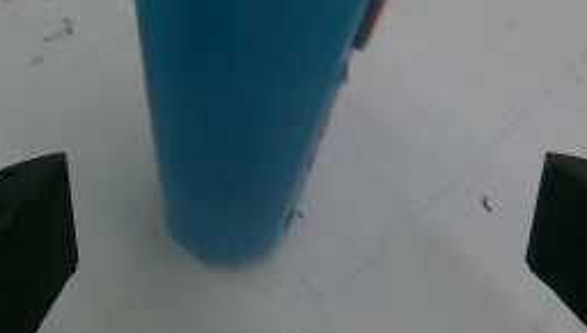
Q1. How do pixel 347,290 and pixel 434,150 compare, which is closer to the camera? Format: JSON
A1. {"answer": "pixel 347,290"}

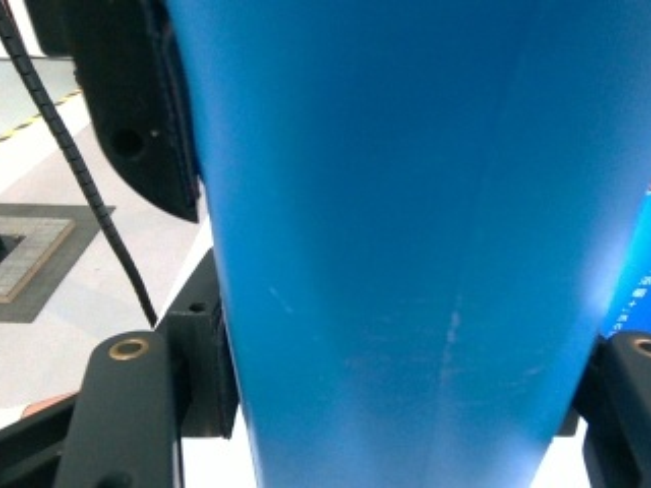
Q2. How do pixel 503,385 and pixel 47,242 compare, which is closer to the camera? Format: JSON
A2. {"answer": "pixel 503,385"}

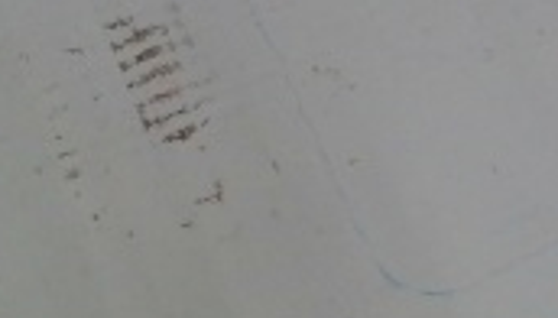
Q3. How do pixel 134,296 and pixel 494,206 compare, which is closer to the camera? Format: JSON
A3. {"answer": "pixel 134,296"}

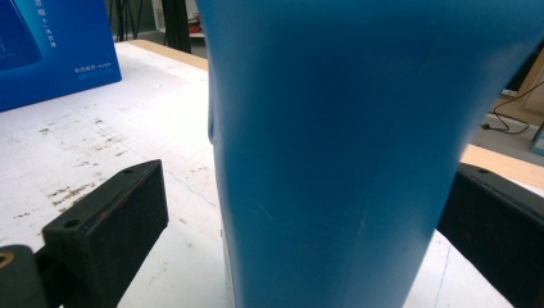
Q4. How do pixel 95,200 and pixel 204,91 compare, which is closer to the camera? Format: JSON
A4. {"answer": "pixel 95,200"}

